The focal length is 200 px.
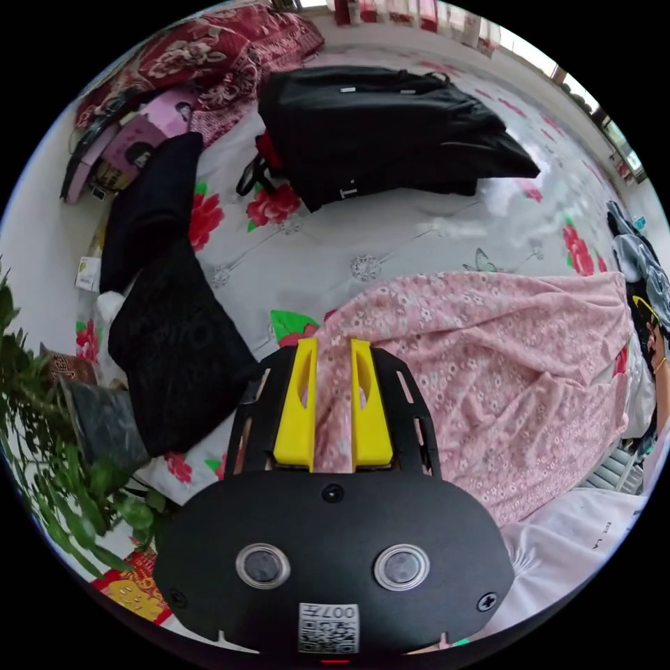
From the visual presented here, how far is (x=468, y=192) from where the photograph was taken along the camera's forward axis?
0.195 m

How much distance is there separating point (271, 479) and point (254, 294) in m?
0.217

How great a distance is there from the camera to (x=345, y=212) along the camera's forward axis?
0.711 ft

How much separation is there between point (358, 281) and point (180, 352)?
0.225 meters

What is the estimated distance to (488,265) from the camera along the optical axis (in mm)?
200

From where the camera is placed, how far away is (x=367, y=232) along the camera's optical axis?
0.702 ft

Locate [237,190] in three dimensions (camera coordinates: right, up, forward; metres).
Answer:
(-0.149, 0.224, 0.221)

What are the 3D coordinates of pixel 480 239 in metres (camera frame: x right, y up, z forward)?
(0.195, 0.136, 0.202)

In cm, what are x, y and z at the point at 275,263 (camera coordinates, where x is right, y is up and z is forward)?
(-7.5, 9.4, 22.3)

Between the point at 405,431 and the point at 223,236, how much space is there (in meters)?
0.310

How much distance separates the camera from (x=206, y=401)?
0.611ft

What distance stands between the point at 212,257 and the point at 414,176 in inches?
11.17

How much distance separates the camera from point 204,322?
0.185 meters

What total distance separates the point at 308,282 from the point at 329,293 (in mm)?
29

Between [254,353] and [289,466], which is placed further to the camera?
[254,353]

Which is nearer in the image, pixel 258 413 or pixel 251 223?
pixel 258 413

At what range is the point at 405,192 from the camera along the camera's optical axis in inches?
8.33

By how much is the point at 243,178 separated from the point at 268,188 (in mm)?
59

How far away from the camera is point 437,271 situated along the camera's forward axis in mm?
208

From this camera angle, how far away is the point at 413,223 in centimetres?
21.0
